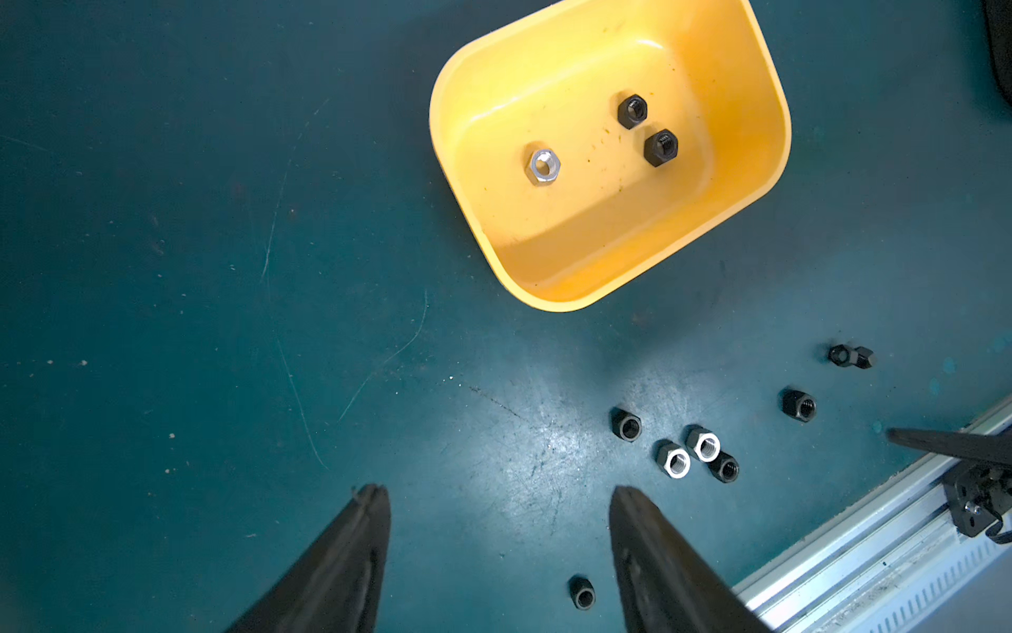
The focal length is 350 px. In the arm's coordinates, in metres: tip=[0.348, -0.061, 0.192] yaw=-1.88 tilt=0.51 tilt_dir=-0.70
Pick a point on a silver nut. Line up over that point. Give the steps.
Silver nut: pixel (543, 166)
Going straight down, the gripper lands at: (451, 375)
Gap right in the image ≈ 0.073 m
Gap up in the image ≈ 0.155 m
Image right, in the arm's axes = (cos(yaw), sin(yaw)) = (cos(-1.88), sin(-1.88)) = (-0.304, -0.953)
Image up, in the arm's axes = (-sin(yaw), cos(yaw)) = (0.953, -0.304)
Move = gap right × image right + gap up × image up = 0.073 × (-0.304, -0.953) + 0.155 × (0.953, -0.304) = (0.126, -0.117) m
Target = tip + move = (0.348, -0.061) + (0.126, -0.117) = (0.474, -0.178) m
Distance to move = √(0.126² + (-0.117)²) = 0.172 m
Lined up to begin with (within 0.02 m)? 0.172 ≥ 0.02, so no
